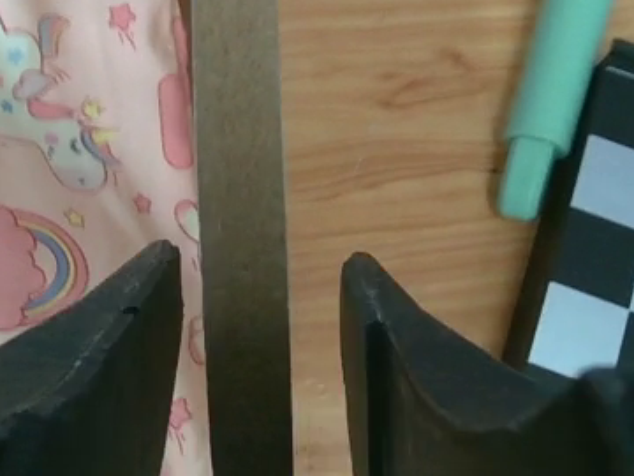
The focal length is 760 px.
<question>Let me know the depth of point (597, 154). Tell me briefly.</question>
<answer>Approximately 34.2 cm.</answer>
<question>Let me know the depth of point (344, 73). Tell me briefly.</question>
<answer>Approximately 38.0 cm.</answer>
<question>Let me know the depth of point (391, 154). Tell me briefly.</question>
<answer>Approximately 37.4 cm.</answer>
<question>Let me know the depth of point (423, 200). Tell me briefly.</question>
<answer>Approximately 37.1 cm.</answer>
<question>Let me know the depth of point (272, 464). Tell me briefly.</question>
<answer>Approximately 10.7 cm.</answer>
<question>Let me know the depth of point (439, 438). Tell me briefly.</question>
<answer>Approximately 6.3 cm.</answer>
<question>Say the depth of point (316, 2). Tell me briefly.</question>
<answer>That's 38.5 cm.</answer>
